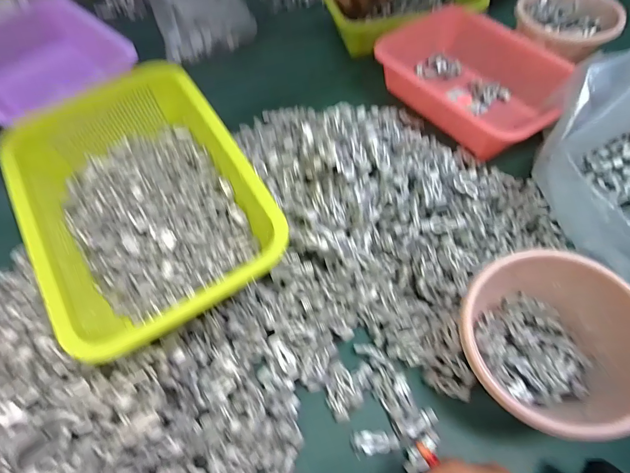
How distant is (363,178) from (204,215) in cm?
16.9

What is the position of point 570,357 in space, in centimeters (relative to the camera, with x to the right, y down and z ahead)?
(24.5, 11.7, 36.5)

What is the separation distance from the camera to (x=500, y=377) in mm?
358

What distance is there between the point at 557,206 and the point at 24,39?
86.5 cm

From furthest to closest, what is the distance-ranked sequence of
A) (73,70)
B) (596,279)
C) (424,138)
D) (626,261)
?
(73,70) > (424,138) > (626,261) > (596,279)

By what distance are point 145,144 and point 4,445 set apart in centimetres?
30.4

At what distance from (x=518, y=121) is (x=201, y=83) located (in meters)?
0.531

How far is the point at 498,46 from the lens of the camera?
1.946 ft

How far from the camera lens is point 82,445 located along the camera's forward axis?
302 mm

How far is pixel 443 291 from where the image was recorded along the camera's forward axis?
417 millimetres

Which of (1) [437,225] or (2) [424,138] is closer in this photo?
(1) [437,225]

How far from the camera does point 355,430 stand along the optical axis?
14.05 inches

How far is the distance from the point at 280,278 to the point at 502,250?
0.826 ft

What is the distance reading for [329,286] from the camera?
0.388 metres

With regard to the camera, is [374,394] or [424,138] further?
[424,138]

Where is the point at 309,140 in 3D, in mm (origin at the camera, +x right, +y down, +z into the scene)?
(-7, -105, 402)

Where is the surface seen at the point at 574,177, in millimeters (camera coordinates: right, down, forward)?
(260, -59, 384)

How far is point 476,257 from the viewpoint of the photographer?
0.426 m

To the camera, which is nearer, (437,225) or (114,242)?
(114,242)

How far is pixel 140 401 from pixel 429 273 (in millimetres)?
310

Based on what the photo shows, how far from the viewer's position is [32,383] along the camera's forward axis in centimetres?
32.4

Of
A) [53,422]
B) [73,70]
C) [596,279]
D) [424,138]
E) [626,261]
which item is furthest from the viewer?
[73,70]

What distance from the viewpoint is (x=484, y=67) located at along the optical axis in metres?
0.617
